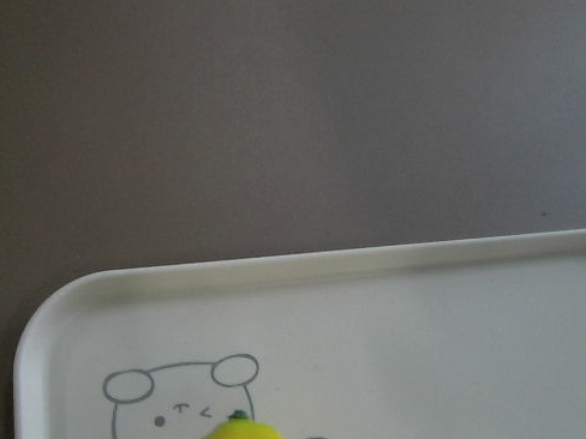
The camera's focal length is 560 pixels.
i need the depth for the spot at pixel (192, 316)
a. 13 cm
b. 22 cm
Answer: b
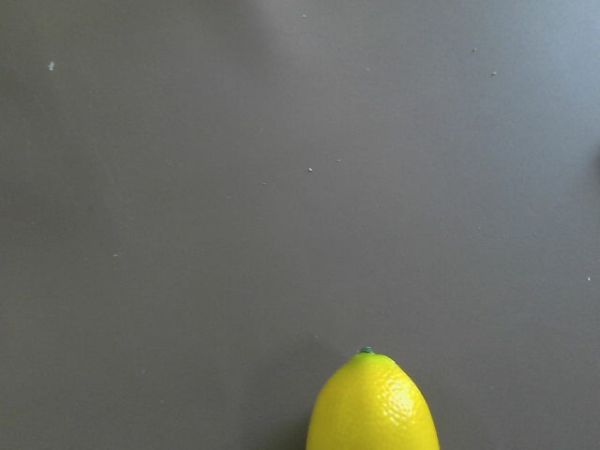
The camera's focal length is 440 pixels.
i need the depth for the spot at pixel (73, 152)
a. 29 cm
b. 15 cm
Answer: a
